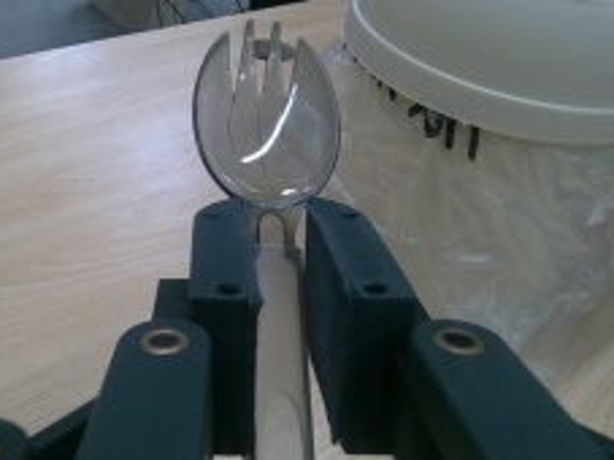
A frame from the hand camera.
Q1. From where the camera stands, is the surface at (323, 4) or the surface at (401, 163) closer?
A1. The surface at (401, 163).

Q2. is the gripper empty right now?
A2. no, it's holding a utensil with a see-through head.

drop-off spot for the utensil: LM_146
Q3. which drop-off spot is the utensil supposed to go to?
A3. it's supposed to go to LM_146.

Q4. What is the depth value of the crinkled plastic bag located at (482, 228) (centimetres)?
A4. Roughly 25.5 centimeters.

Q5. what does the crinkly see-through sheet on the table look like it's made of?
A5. it looks like it's made of thin clear plastic.

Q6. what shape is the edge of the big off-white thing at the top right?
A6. curved, like part of a circle

